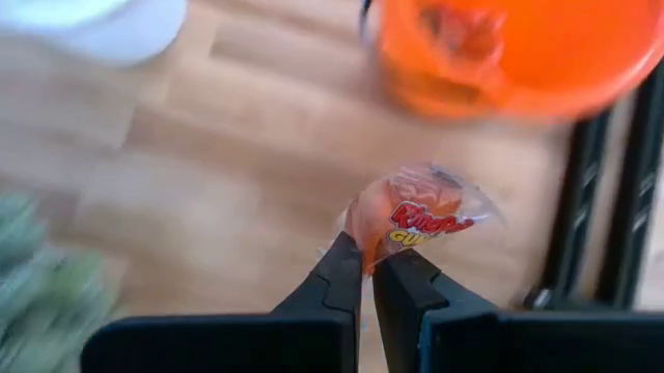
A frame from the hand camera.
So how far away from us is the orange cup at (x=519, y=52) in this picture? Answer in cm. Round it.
About 27 cm
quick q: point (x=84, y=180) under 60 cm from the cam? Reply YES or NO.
YES
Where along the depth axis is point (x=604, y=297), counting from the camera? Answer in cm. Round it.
About 29 cm
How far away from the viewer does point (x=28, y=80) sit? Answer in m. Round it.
About 0.27 m
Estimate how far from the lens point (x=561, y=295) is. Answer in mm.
About 280 mm
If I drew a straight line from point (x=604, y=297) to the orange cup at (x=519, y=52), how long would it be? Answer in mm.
About 224 mm
